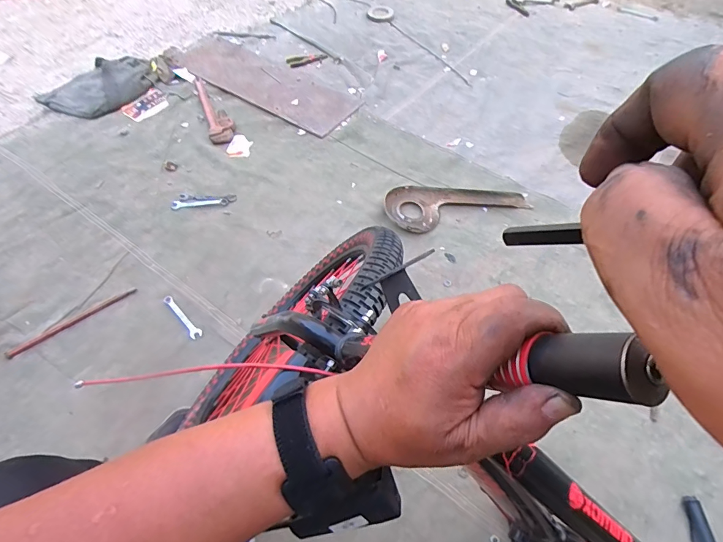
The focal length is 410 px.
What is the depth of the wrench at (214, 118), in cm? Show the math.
Opposite edges: (199, 77), (217, 145)
Real size across the line of sight ≈ 22.5 cm
Apparent size = √((217 - 199)² + (145 - 77)²) = 70 px
Distance from the camera = focal length × real size / apparent size = 410 × 22.5 / 70 = 131.8 cm
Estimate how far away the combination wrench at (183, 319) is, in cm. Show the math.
Opposite edges: (164, 298), (199, 338)
Real size across the line of sight ≈ 12.5 cm
Apparent size = √((199 - 164)² + (338 - 298)²) = 53 px
Distance from the camera = focal length × real size / apparent size = 410 × 12.5 / 53 = 96.7 cm
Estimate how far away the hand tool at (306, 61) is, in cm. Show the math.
Opposite edges: (286, 63), (327, 56)
Real size across the line of sight ≈ 15.5 cm
Apparent size = √((327 - 286)² + (63 - 56)²) = 42 px
Distance from the camera = focal length × real size / apparent size = 410 × 15.5 / 42 = 151.3 cm
